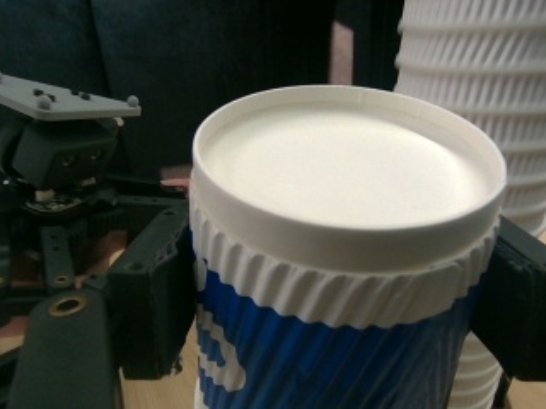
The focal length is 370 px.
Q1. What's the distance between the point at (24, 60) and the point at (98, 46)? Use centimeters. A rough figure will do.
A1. 19 cm

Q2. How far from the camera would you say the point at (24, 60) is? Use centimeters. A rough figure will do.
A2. 100 cm

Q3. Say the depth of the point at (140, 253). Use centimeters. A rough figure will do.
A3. 7 cm

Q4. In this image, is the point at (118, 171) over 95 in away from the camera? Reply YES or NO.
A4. NO

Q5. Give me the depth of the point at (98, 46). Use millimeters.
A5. 1099 mm

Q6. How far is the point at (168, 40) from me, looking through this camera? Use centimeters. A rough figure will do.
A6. 116 cm

